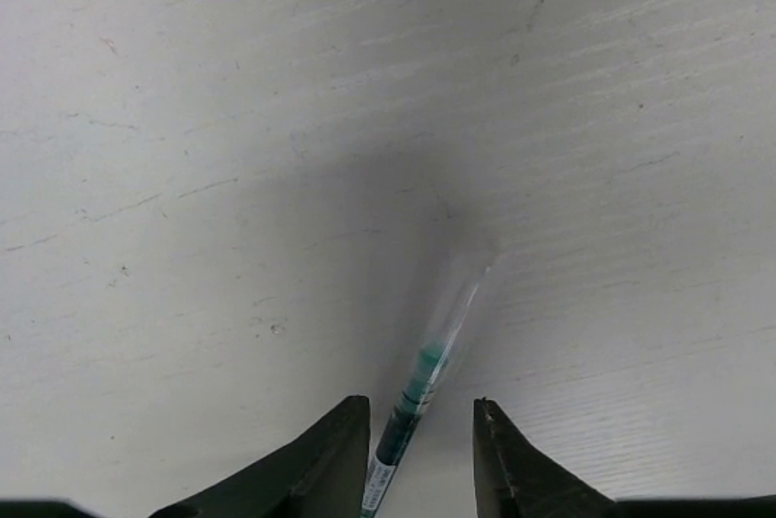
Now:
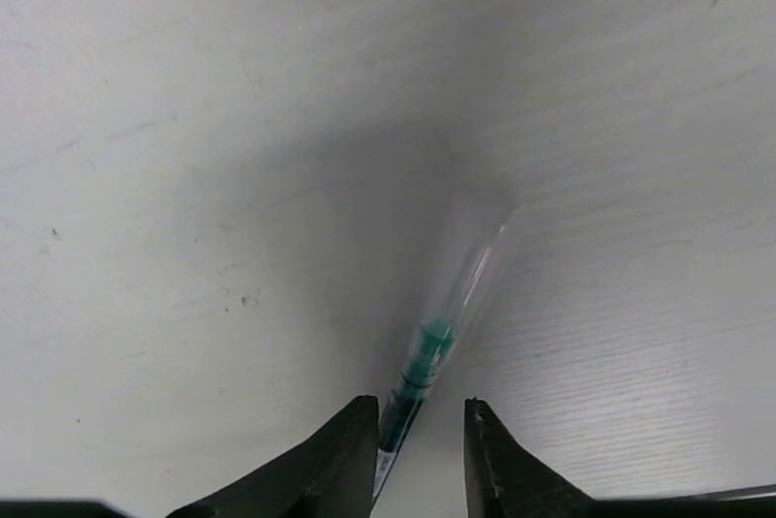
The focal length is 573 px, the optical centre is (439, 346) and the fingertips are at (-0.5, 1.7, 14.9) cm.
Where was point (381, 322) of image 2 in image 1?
[387, 346]
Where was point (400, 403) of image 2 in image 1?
[401, 419]
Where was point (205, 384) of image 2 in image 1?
[229, 403]
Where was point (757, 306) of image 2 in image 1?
[695, 337]
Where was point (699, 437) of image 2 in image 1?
[657, 455]
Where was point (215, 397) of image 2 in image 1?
[236, 416]
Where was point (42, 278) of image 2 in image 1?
[105, 307]
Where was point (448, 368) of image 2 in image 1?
[443, 388]
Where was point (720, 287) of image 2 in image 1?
[664, 320]
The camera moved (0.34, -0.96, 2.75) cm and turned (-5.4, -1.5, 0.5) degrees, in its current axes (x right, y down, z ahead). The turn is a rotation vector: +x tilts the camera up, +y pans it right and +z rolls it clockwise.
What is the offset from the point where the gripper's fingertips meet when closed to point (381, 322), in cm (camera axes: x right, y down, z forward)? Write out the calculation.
Match in image 1: (387, 346)
Lens distortion: small
With the camera's turn undone = (387, 346) rotated by (5.4, 1.5, -0.5) degrees = (402, 292)
Shift in y = 292 - 322 = -30 px
Pixels from centre = 292 - 346 = -54 px
Depth = (focal length * move down - pixels from centre * move ahead) / shift = (573 * (-0.96) - (-54) * 2.75) / (-30) = (-550.08 - (-148.5)) / (-30) = -401.58 / (-30) = 13.4 cm
Right of the camera = (x - centre x) * depth / focal length = (381 - 439) * 13.4 / 573 = -1.4 cm
Down from the camera = (y - centre y) * depth / focal length = (322 - 346) * 13.4 / 573 = -0.6 cm
From the fingertips = (right, down, depth) - fingertips = (-1.4, -0.6, 13.4) - (-0.5, 1.7, 14.9) = (-0.9, -2.3, -1.5) cm
Between the fingers? no
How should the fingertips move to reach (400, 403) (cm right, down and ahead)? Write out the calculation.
Match in image 1: (401, 419)
Lens distortion: small
With the camera's turn undone = (401, 419) rotated by (5.4, 1.5, -0.5) degrees = (417, 365)
Shift in y = 365 - 403 = -38 px
Pixels from centre = 365 - 346 = 19 px
Depth = (focal length * move down - pixels from centre * move ahead) / shift = (573 * (-0.96) - 19 * 2.75) / (-38) = (-550.08 - 52.25) / (-38) = -602.33 / (-38) = 15.9 cm
Right of the camera = (x - centre x) * depth / focal length = (400 - 439) * 15.9 / 573 = -1.1 cm
Down from the camera = (y - centre y) * depth / focal length = (403 - 346) * 15.9 / 573 = 1.6 cm
From the fingertips = (right, down, depth) - fingertips = (-1.1, 1.6, 15.9) - (-0.5, 1.7, 14.9) = (-0.6, -0.1, 1.0) cm
Between the fingers? maybe
